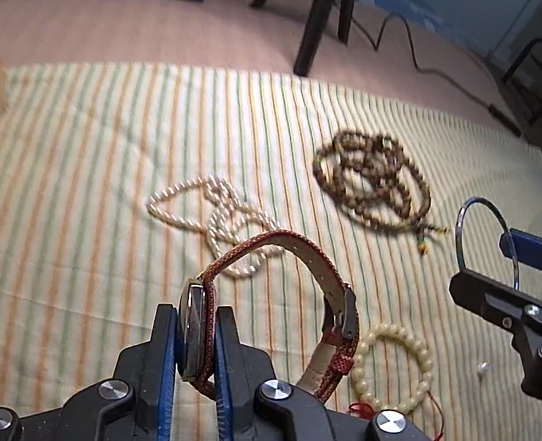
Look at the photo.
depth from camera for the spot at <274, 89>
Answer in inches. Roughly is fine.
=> 11 in from the camera.
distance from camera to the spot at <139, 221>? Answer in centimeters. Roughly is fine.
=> It's 19 cm away.
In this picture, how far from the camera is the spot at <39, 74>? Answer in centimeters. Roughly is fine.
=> Looks like 22 cm.
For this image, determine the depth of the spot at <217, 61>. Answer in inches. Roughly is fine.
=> I'd say 11 in.
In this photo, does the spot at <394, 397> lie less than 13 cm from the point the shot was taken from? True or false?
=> false
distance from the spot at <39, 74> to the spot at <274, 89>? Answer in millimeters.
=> 181 mm
